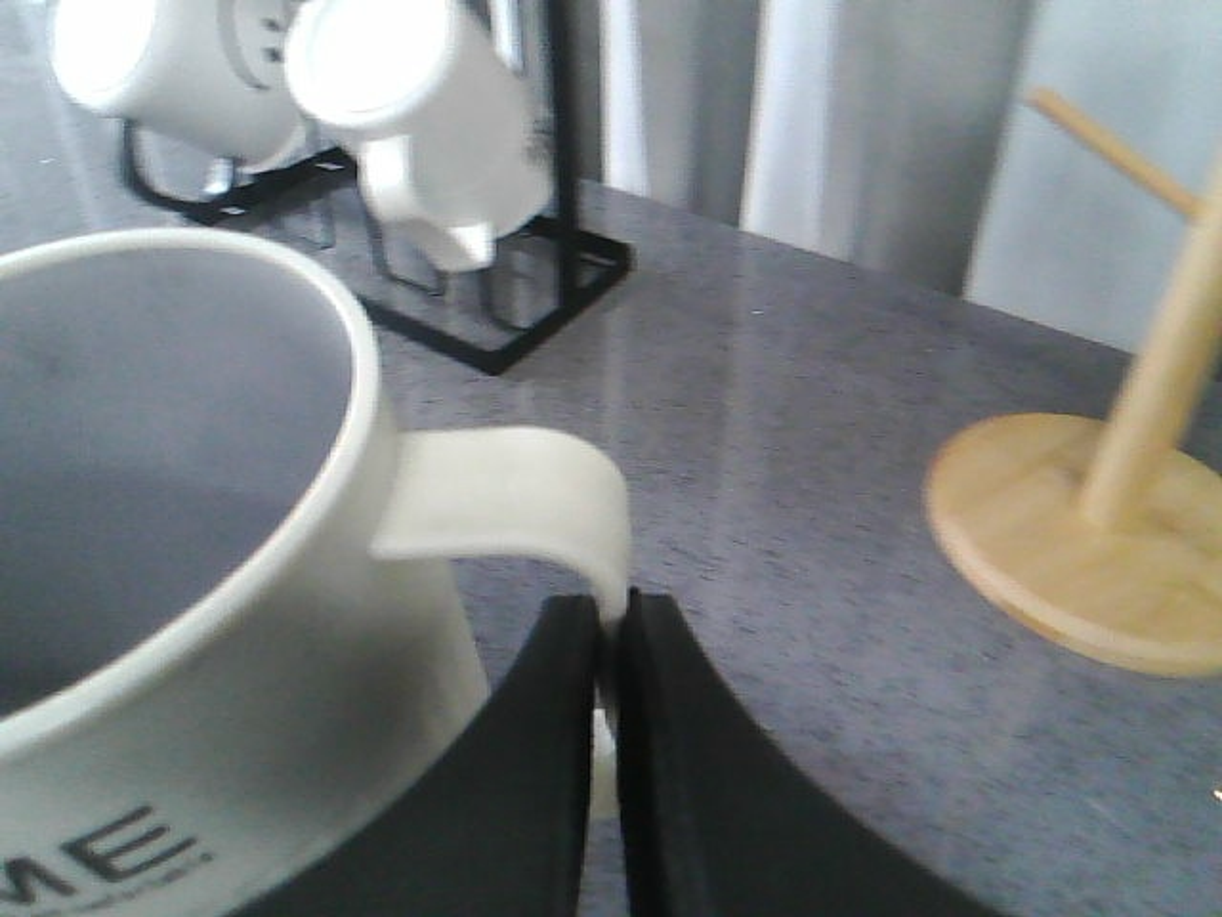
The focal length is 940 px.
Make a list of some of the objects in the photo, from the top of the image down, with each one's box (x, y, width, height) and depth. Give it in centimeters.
black metal dish rack: [120, 0, 512, 374]; 52.9 cm
wooden mug tree: [926, 90, 296, 586]; 37.0 cm

